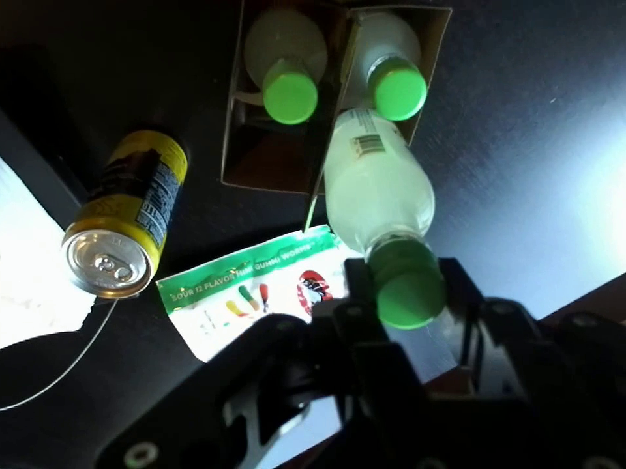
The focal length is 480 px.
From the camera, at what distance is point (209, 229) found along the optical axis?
0.461 meters

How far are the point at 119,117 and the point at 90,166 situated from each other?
0.055m

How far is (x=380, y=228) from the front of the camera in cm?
18.2

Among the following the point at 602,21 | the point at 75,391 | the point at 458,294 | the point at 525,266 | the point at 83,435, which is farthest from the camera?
the point at 83,435

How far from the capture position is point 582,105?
412 millimetres

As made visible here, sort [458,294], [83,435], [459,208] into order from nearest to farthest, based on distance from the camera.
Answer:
[458,294]
[459,208]
[83,435]

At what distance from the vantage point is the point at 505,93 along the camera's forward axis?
40.2 cm

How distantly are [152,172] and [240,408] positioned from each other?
0.280 metres

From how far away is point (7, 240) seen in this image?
34.5cm

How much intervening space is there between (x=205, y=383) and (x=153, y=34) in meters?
0.330

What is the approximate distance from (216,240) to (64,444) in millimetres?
418

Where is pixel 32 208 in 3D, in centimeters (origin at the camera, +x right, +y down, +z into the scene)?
(-22.5, -2.1, 38.6)

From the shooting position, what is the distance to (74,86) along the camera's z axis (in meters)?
0.375

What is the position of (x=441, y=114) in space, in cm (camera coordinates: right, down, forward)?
(11.0, -10.3, 40.9)

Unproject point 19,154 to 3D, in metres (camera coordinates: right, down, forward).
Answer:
(-0.222, -0.061, 0.366)

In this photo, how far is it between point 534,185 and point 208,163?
305 millimetres

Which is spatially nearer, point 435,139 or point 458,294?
point 458,294

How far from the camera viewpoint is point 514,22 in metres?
0.369

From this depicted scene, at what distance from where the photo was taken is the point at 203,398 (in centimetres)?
9.4

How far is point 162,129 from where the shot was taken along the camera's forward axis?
1.312 feet

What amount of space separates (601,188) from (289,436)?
0.498 m

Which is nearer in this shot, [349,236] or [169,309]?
[349,236]

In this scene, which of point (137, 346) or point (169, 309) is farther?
point (137, 346)
